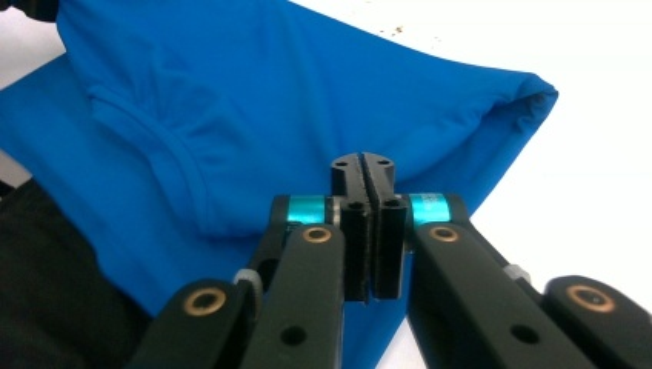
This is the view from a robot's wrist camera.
Query: How far back from the lens is the point at (342, 66)?
(1) 684 millimetres
(2) 386 millimetres
(3) 1213 millimetres
(4) 218 millimetres
Result: 4
Query: What's the depth to the point at (355, 294)?
(1) 49 millimetres
(2) 170 millimetres
(3) 316 millimetres
(4) 91 millimetres
Result: 4
Query: How long would a straight line from the point at (177, 140) to the point at (342, 66) be?
(1) 112 millimetres
(2) 66 millimetres
Result: 1
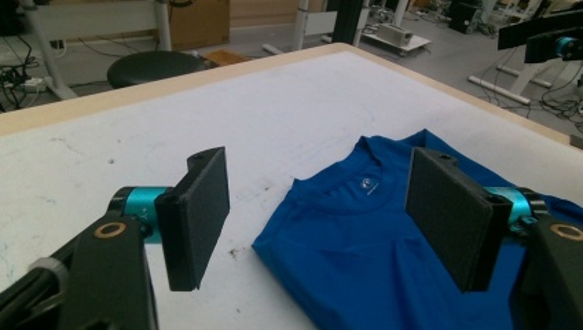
Query: How far back from the lens is the point at (118, 209)?
(1) 80 millimetres
(2) 128 millimetres
Result: 1
Query: What's the depth to the point at (73, 194)?
(1) 108 millimetres
(2) 71 millimetres
(3) 163 millimetres
(4) 248 millimetres
Result: 4
Query: How long would a straight line from the point at (73, 194) to the point at (250, 242) be?
(1) 155 millimetres
(2) 110 millimetres
(3) 79 millimetres
Result: 1
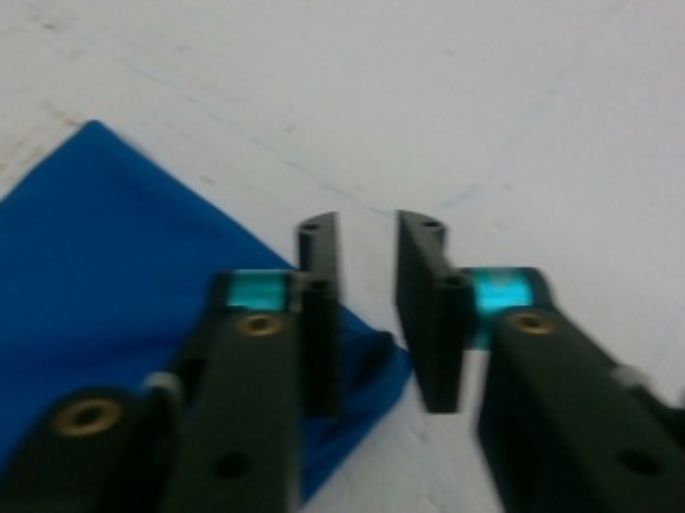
Query: How far back from the lens is the point at (307, 133)?
(1) 187 millimetres
(2) 116 millimetres
Result: 1
Query: What's the depth to the point at (69, 161)?
(1) 1156 millimetres
(2) 345 millimetres
(3) 188 millimetres
(4) 631 millimetres
Result: 3
Query: How long would a straight line from the point at (138, 107) to the point at (307, 133) be?
(1) 57 millimetres
(2) 80 millimetres
Result: 2
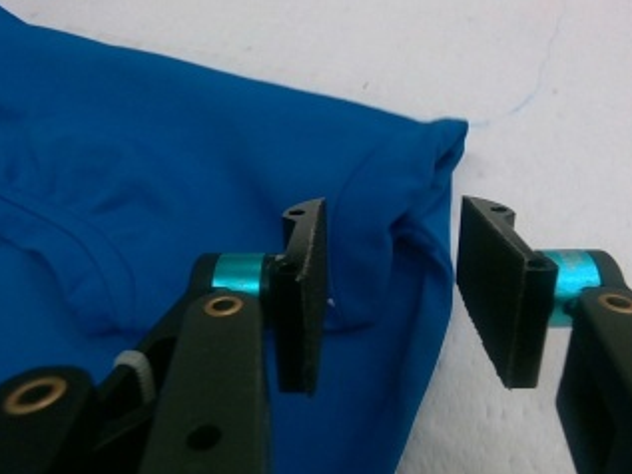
Query: How far back from the lens is the point at (485, 383)?
(1) 21 millimetres
(2) 69 millimetres
(3) 126 millimetres
(4) 38 millimetres
Result: 3
Query: What's the depth to the point at (591, 184)?
(1) 88 millimetres
(2) 157 millimetres
Result: 2
Query: How long would a straight line from the point at (138, 243) to the point at (485, 383) be?
(1) 135 millimetres
(2) 64 millimetres
Result: 1
